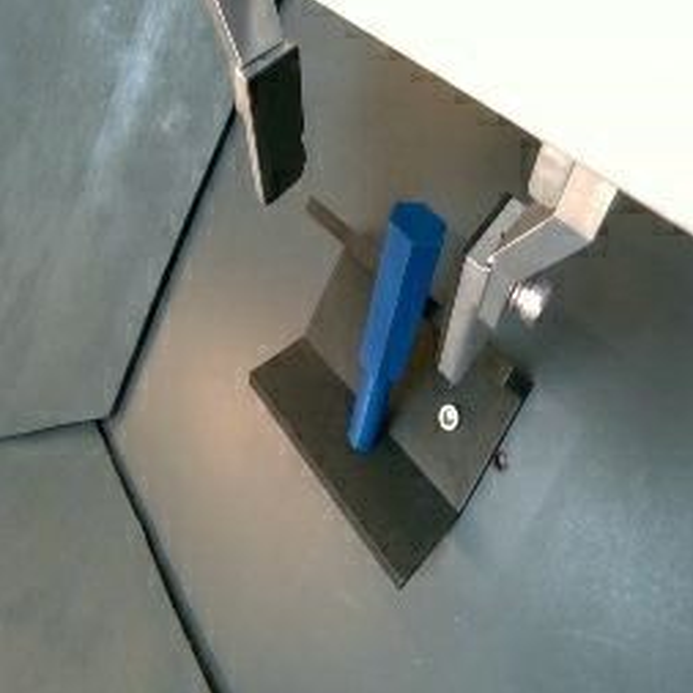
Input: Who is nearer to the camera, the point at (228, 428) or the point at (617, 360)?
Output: The point at (617, 360).
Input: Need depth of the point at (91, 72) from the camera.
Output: 314 millimeters.
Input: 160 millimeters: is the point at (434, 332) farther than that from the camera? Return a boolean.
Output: True
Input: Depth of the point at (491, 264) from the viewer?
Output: 98 millimeters.
